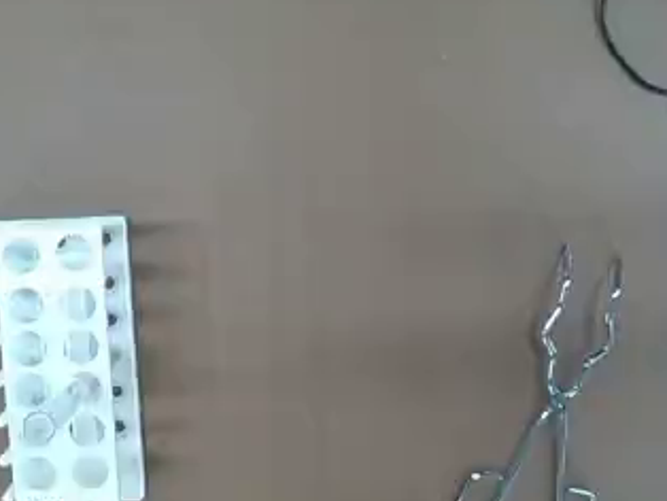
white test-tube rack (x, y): 66,383
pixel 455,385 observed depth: 64 cm
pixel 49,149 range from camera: 60 cm
